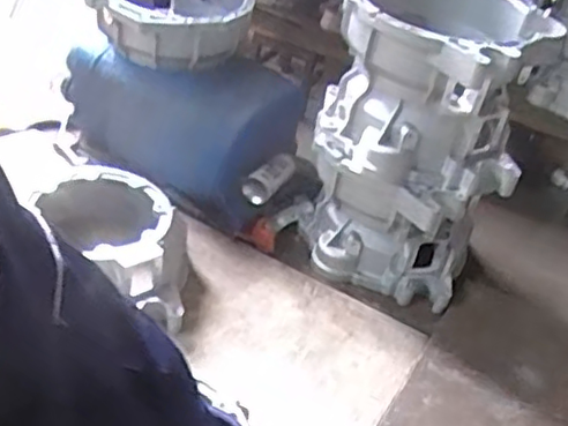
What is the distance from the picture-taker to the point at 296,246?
4.816 feet

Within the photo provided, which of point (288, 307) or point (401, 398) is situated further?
point (288, 307)

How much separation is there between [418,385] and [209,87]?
71.0 cm

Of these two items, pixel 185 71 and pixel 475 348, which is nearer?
pixel 475 348

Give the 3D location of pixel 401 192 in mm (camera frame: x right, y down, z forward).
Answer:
(197, -34, 1230)

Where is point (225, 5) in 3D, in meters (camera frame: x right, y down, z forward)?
(-0.130, -0.460, 1.649)

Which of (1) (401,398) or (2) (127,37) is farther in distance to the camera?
(2) (127,37)

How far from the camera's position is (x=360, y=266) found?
1.390 m

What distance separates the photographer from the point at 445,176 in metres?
1.244

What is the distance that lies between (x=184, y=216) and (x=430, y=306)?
51.4cm

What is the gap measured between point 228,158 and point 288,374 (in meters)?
0.470

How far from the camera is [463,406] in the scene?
118.8cm

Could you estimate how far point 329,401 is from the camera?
46.53 inches

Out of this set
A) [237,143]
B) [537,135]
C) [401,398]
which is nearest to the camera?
[401,398]

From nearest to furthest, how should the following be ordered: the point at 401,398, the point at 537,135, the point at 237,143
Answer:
the point at 401,398 < the point at 237,143 < the point at 537,135

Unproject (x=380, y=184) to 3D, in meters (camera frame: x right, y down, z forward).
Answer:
(0.162, -0.048, 1.236)

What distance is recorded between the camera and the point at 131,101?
1.557m

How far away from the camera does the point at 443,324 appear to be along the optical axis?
1.351 meters

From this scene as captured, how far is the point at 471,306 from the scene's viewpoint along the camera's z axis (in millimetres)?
1405

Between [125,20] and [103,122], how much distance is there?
0.267 meters

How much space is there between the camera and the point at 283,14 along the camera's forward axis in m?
2.629

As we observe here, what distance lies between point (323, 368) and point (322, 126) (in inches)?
17.24

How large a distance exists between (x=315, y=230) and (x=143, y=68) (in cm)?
48.7
